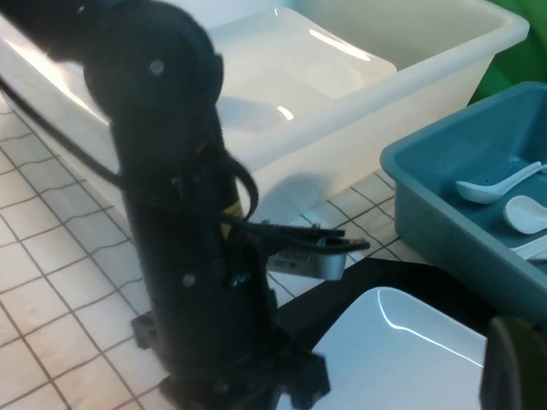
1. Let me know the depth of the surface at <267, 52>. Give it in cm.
88.3 centimeters
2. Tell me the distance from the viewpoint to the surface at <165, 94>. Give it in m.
0.287 meters
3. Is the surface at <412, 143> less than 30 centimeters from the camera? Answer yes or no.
no
